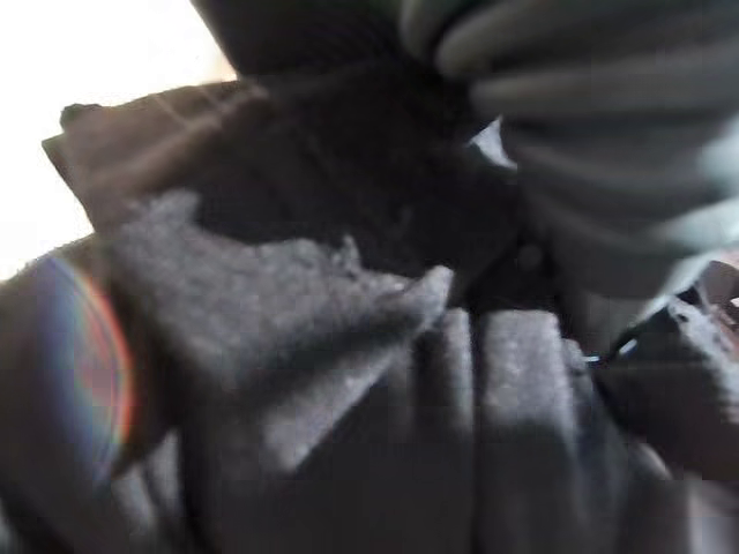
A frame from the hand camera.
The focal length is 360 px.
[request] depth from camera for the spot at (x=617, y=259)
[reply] 65 mm
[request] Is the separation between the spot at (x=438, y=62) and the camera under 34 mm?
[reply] no
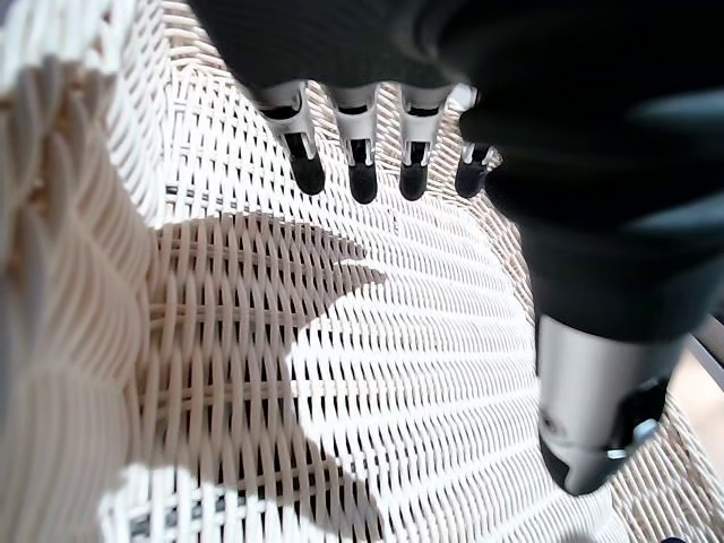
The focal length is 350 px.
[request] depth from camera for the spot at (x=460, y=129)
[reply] 64 mm
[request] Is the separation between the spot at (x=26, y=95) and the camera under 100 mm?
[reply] yes
